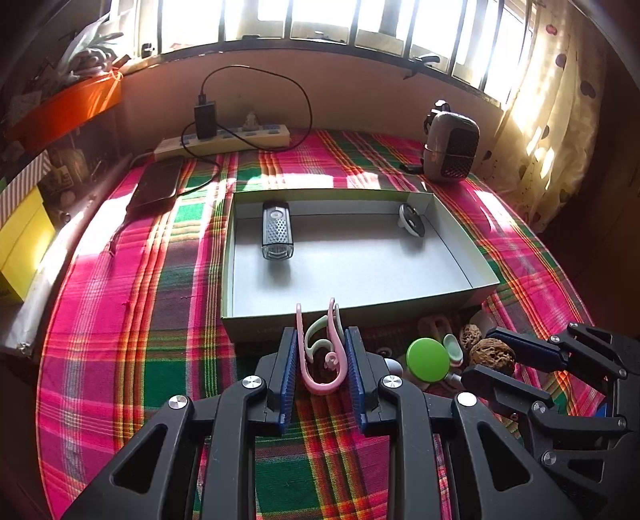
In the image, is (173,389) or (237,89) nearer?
(173,389)

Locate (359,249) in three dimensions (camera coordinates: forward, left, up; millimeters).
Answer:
(244, -39, 22)

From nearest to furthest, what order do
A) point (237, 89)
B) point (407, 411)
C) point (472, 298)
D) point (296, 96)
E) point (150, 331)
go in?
point (407, 411) → point (150, 331) → point (472, 298) → point (237, 89) → point (296, 96)

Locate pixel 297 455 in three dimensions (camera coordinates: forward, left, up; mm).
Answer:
(123, 14, -114)

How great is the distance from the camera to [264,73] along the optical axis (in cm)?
38.0

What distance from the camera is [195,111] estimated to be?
32.0cm

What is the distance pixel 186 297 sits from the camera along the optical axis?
187 millimetres

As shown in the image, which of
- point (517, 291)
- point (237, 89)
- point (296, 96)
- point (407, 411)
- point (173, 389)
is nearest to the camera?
point (407, 411)

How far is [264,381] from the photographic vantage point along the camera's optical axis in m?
0.079

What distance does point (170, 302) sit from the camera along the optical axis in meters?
0.182

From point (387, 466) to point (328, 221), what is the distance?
0.777 feet

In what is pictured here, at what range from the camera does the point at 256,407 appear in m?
0.071

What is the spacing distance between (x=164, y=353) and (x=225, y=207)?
17.8 centimetres

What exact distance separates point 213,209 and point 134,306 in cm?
14.6

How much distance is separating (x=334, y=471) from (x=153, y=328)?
0.564 feet

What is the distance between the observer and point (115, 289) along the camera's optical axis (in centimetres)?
17.9

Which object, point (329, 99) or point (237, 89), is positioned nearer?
point (237, 89)

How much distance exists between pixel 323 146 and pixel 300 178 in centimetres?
15.5

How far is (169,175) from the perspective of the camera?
0.974ft

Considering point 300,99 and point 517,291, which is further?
point 300,99

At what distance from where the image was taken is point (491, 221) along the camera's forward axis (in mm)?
338

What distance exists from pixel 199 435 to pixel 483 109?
2.847ft

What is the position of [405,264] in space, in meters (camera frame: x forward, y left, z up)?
(0.239, -0.086, 0.008)
